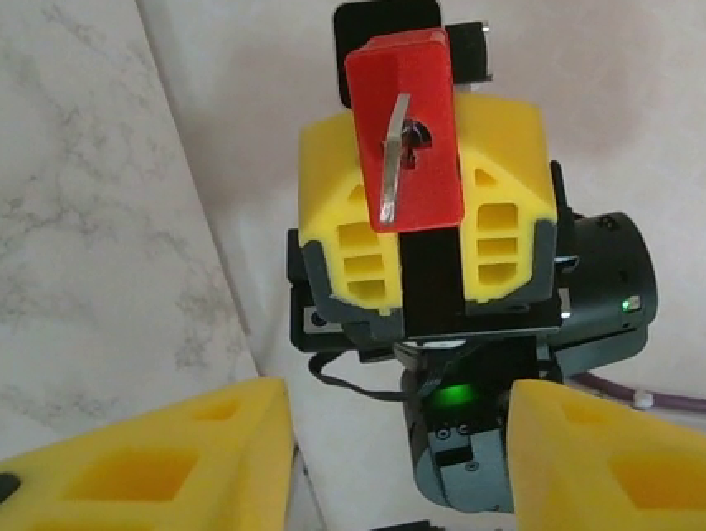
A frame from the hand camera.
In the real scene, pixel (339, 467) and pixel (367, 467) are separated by 0.03 meters, point to point.
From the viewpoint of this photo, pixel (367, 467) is 0.76 meters away.
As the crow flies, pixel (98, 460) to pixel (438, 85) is 0.09 meters.
